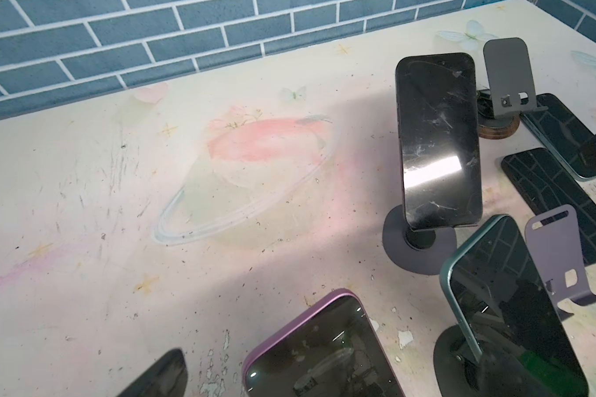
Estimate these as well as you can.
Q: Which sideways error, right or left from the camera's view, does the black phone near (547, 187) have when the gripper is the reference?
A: Right
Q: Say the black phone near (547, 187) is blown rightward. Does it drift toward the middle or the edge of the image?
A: The edge
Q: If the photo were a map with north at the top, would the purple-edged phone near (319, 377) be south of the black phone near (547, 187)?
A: Yes
